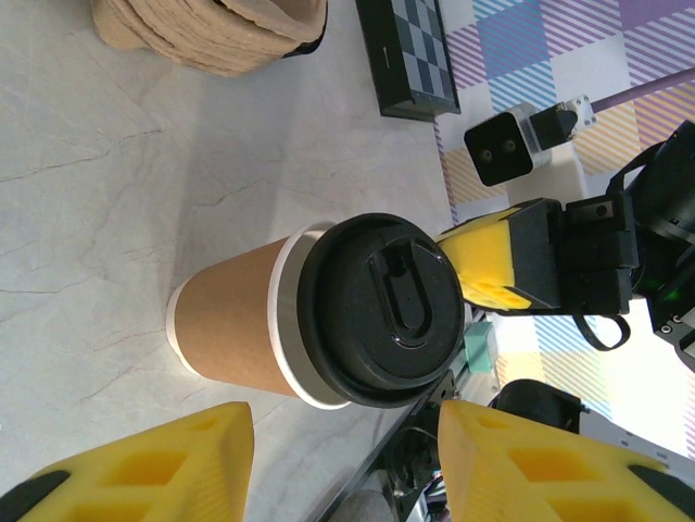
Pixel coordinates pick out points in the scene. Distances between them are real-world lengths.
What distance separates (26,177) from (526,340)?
70.6 centimetres

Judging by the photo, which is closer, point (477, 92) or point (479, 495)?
point (479, 495)

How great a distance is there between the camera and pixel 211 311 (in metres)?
0.200

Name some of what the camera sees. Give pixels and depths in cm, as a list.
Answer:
- cup (234,327): 18.6 cm

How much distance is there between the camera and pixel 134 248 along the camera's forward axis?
8.65 inches

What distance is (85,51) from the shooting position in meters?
0.211

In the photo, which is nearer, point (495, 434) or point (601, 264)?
point (495, 434)

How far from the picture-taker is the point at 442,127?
698 mm

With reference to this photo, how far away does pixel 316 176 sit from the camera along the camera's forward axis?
366 millimetres

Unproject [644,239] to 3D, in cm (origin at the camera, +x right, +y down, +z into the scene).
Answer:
(20.3, -1.5, 28.3)

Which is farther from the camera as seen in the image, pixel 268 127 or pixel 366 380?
pixel 268 127

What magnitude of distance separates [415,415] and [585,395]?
393 millimetres

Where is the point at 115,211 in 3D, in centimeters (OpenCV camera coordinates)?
(-11.4, -2.6, 21.4)

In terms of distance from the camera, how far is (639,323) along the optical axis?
2.010ft

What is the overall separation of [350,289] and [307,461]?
0.199m

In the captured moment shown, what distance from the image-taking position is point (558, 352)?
68.4 centimetres

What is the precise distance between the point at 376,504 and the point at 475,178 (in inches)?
20.45

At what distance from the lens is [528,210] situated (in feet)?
0.729
